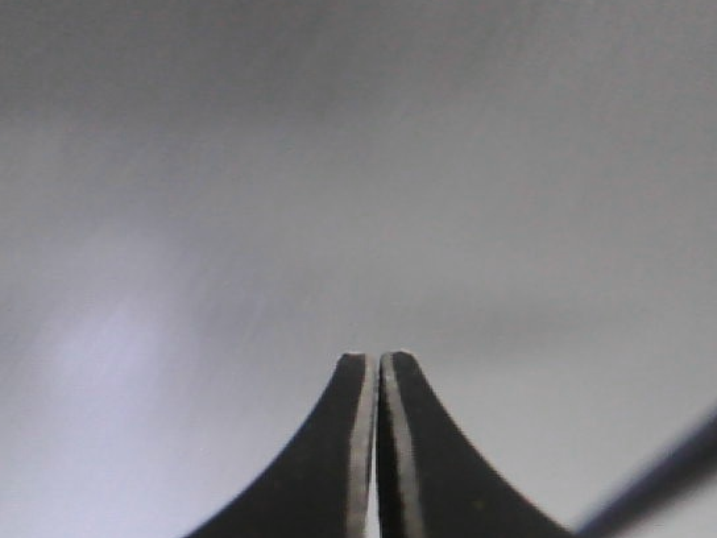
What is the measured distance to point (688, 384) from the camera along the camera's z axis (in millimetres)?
213

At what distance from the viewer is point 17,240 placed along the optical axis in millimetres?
147

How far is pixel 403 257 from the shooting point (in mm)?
166

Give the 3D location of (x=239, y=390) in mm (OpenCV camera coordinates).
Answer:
(-34, 35, 192)

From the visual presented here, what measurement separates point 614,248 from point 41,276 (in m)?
0.141

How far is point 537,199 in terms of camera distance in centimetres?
15.7

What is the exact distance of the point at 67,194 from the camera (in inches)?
5.57

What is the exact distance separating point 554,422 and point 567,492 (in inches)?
1.82

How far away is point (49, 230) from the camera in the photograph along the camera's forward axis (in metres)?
0.146

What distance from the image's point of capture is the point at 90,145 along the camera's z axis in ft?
0.445

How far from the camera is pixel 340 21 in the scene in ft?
0.412

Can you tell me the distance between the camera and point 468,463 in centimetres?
8.2

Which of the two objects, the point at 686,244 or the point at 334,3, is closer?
the point at 334,3

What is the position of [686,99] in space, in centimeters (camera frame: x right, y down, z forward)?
(7.2, -3.7, 14.0)

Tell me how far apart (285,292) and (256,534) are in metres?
0.106

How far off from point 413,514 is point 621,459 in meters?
0.194

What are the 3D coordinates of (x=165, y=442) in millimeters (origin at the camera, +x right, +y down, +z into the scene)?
(-57, 52, 201)

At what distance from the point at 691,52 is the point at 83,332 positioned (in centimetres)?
15.4

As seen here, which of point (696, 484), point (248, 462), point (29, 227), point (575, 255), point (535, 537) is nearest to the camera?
point (535, 537)

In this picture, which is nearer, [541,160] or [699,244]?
[541,160]

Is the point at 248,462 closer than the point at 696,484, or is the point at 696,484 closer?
the point at 248,462

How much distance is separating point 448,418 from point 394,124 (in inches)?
2.74

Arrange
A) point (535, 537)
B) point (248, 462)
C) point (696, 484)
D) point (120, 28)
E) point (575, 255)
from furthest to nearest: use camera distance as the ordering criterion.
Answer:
point (696, 484) → point (248, 462) → point (575, 255) → point (120, 28) → point (535, 537)
